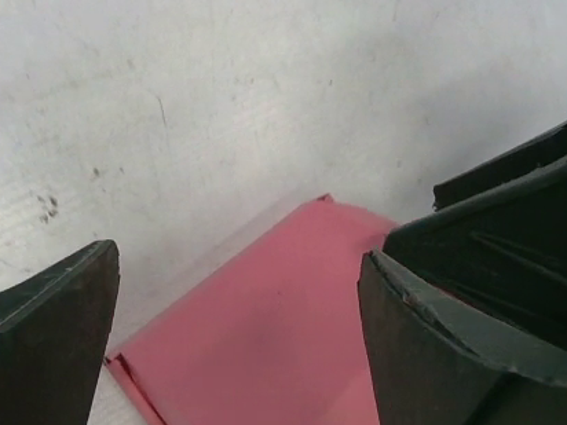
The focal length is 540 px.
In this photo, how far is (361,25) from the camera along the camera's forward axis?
1.079ft

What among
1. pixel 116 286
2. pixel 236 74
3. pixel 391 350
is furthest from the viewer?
pixel 236 74

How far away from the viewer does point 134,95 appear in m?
0.258

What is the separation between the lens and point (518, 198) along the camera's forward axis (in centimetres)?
18.4

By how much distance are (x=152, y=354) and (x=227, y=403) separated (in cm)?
4.6

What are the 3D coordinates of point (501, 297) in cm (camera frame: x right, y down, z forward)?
(7.6, 3.0, 19.5)

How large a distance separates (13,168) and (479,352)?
8.36 inches

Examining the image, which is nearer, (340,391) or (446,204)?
(340,391)

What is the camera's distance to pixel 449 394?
0.269 ft

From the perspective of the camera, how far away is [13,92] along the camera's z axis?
232mm

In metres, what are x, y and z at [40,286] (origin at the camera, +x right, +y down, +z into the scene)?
(-0.049, 0.015, 0.106)

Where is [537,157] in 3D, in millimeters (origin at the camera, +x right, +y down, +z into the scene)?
(112, -24, 242)

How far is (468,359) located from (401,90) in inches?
11.06

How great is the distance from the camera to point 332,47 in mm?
316

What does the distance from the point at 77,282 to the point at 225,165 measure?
0.540 ft

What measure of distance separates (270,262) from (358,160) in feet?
0.316

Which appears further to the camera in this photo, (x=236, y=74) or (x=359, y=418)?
(x=236, y=74)

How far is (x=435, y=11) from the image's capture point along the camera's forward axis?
359 mm

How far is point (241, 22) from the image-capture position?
0.291 m

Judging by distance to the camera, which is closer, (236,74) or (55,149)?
(55,149)

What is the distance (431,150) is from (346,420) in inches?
8.07

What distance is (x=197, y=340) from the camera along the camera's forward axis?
220 mm

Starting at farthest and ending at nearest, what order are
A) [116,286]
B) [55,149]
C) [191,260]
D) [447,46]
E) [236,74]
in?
[447,46] → [236,74] → [191,260] → [55,149] → [116,286]
